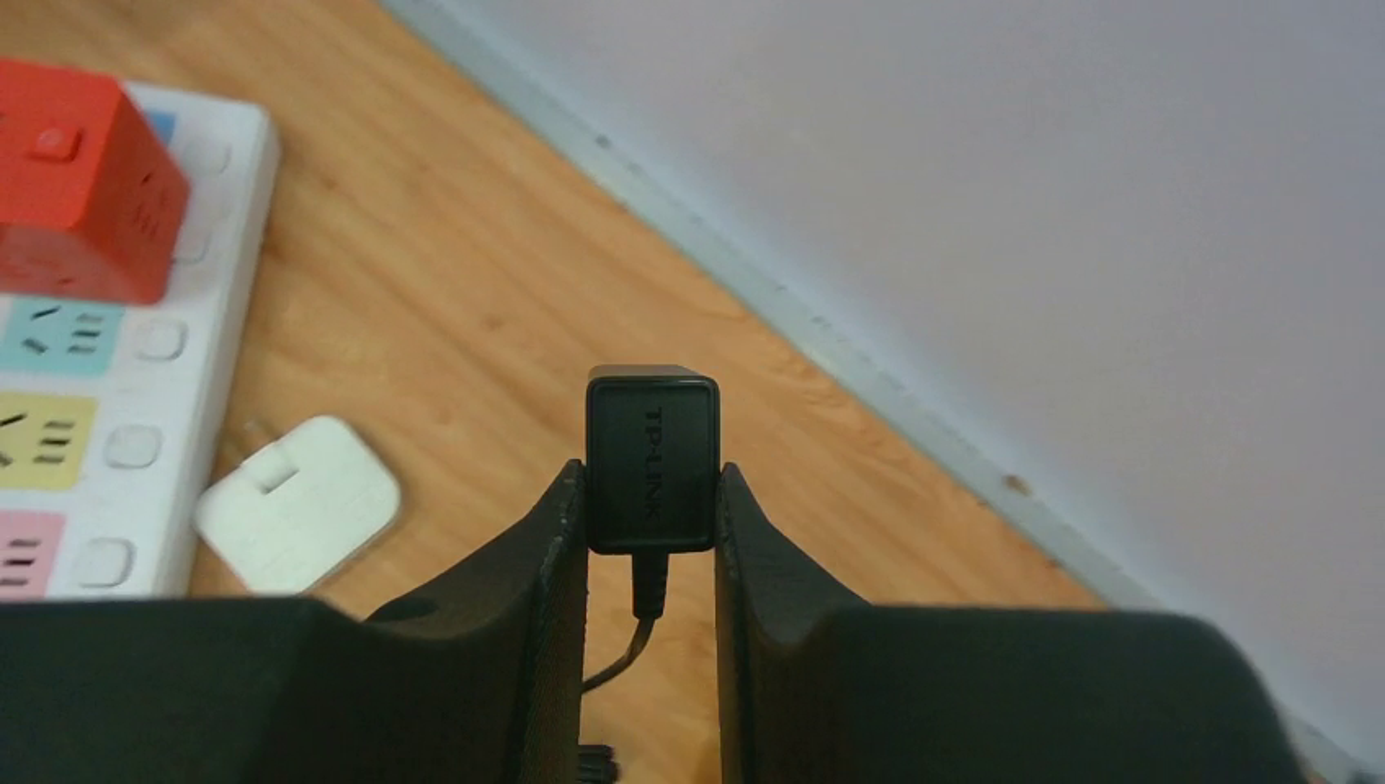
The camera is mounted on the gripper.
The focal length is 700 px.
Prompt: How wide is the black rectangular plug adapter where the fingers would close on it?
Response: approximately 2.5cm

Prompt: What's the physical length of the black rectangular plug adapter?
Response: approximately 3.6cm

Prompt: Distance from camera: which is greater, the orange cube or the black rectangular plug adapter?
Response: the orange cube

